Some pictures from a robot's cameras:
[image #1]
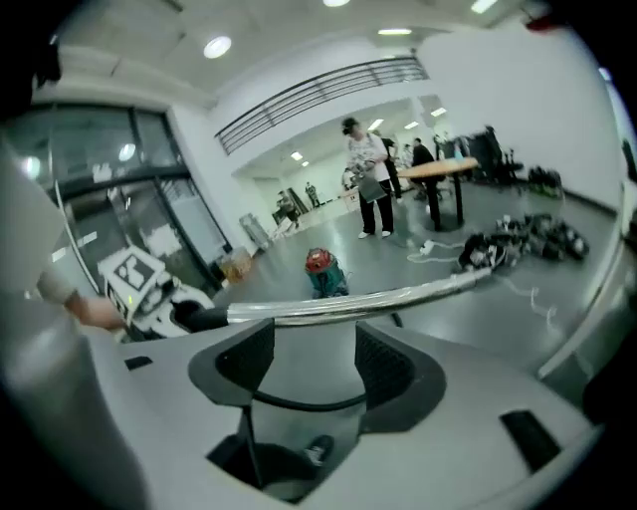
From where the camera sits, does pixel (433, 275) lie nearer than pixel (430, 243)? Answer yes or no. yes
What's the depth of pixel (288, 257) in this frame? around 2.92 m
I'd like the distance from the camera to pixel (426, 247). around 1.44 m
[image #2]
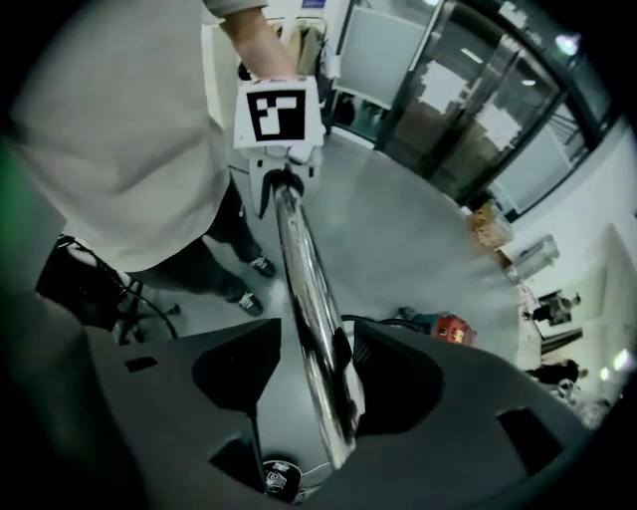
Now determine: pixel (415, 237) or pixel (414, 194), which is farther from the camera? pixel (414, 194)
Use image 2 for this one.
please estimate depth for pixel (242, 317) around 0.86 m
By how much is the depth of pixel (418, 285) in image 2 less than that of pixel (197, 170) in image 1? 1.48 m
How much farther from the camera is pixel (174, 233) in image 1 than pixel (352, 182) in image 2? 0.52 m
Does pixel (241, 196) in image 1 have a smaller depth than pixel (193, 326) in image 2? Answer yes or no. no
